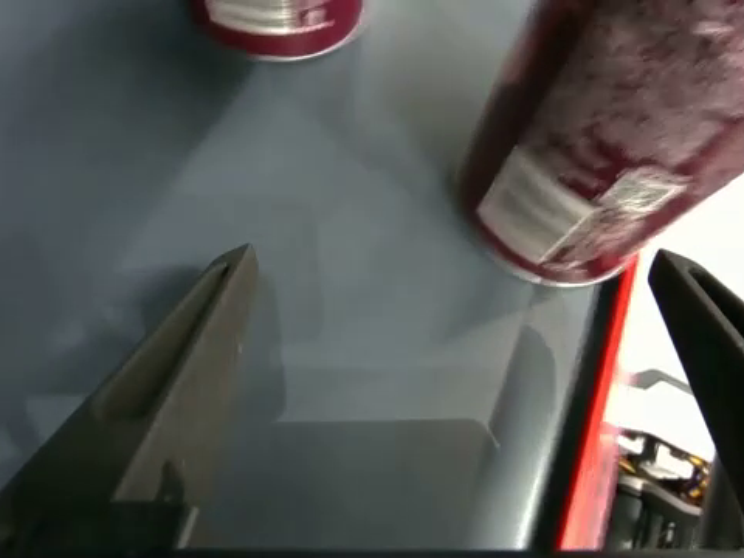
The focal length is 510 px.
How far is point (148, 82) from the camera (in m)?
0.166
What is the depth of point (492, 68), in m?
0.187
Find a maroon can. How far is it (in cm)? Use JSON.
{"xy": [284, 30], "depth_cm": 16.0}
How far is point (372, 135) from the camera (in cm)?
17.0
